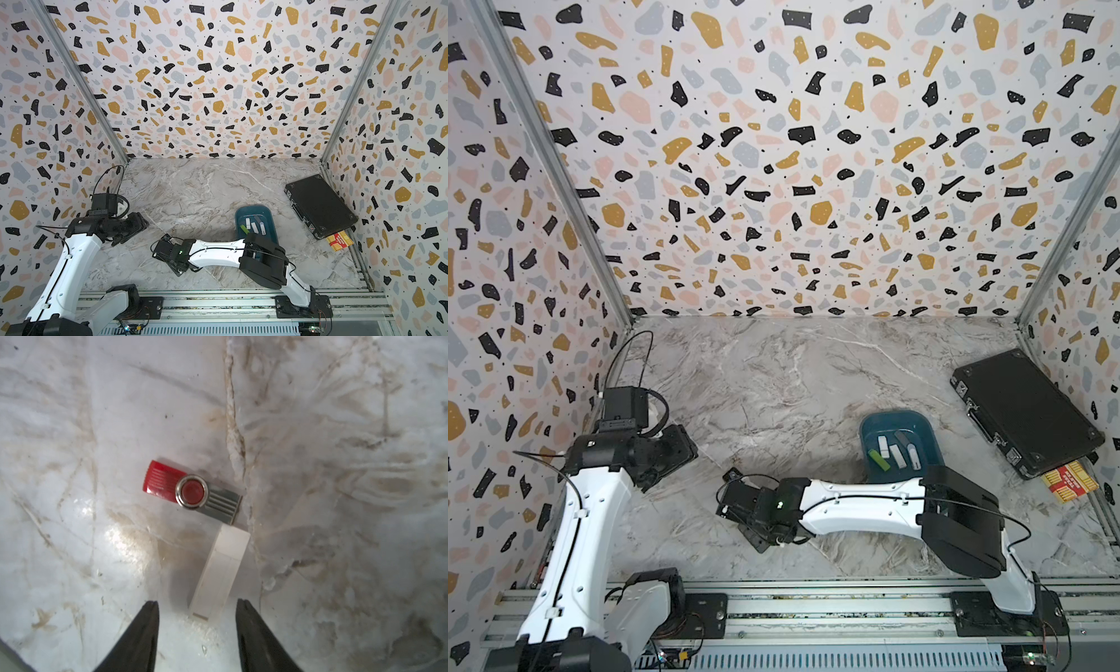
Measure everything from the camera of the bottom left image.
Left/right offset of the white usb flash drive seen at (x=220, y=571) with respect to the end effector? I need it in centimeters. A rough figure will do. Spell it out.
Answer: One centimetre to the right
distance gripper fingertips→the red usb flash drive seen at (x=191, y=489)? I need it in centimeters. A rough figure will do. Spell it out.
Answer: Six centimetres
